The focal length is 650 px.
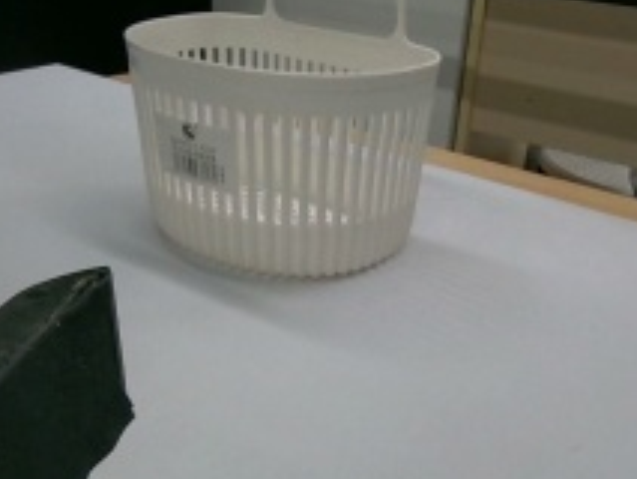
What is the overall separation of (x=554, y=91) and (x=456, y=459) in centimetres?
134.2

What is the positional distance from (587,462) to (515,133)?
4.506 ft

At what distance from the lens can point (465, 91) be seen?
1512mm

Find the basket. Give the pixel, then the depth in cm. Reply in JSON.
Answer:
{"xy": [282, 163], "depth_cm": 28.4}

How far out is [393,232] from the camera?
0.327 meters

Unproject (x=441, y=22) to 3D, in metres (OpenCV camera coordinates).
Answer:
(0.281, -0.493, 1.470)

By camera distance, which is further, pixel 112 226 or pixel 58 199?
pixel 58 199

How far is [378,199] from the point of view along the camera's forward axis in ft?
1.008

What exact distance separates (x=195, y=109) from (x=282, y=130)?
41 millimetres

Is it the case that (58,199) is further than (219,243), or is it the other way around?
(58,199)

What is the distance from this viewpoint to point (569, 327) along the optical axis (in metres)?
0.288

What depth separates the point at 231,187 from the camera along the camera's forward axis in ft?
0.970

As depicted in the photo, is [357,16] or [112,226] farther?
[357,16]

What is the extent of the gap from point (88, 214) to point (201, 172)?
0.355 feet

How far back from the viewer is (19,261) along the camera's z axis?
32.4 centimetres

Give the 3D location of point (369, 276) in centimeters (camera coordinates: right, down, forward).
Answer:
(2.6, 1.9, 32.3)

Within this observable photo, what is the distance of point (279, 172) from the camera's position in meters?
0.287

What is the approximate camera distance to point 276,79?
0.873 ft
